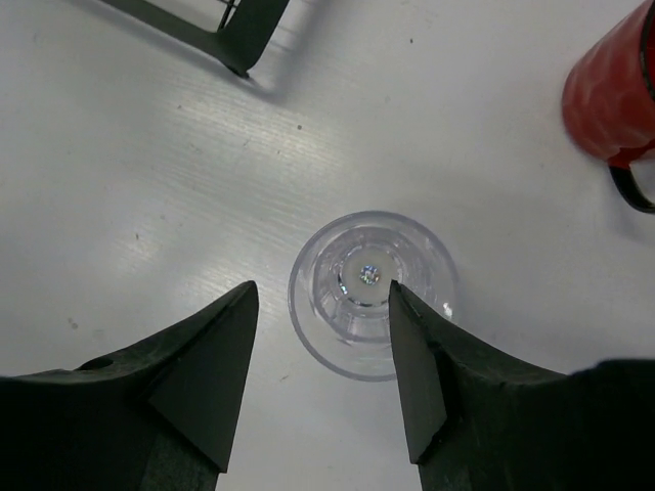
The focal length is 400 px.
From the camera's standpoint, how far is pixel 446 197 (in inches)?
10.80

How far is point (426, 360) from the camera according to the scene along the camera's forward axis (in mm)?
88

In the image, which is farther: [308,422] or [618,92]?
[308,422]

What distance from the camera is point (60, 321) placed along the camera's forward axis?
0.298 m

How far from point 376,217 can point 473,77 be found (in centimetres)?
11.5

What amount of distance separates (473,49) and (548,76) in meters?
0.053

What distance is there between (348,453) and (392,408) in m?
0.046

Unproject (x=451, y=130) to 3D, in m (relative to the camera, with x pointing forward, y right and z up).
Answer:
(0.272, 0.079, 0.077)

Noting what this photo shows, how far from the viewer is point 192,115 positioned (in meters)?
0.284

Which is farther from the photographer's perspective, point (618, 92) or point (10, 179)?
point (10, 179)

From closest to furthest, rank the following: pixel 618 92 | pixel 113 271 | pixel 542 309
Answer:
pixel 618 92 → pixel 542 309 → pixel 113 271

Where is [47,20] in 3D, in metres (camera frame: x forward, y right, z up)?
(0.288, -0.209, 0.161)

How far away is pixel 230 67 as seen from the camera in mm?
269

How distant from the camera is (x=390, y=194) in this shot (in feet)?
0.908

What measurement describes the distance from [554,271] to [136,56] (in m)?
0.329

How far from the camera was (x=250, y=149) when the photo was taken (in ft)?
0.925

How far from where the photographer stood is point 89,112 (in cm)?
28.9

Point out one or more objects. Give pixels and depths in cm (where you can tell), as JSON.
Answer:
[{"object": "dish rack", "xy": [241, 36], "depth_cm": 22.4}, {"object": "clear glass", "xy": [370, 292]}]
